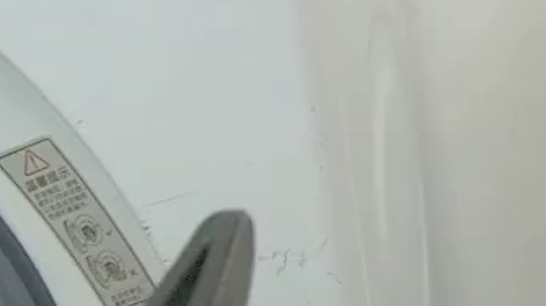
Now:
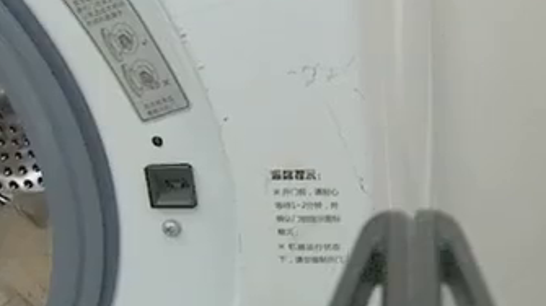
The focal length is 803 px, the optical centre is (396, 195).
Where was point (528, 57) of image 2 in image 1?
[522, 185]
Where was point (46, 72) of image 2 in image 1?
[7, 267]
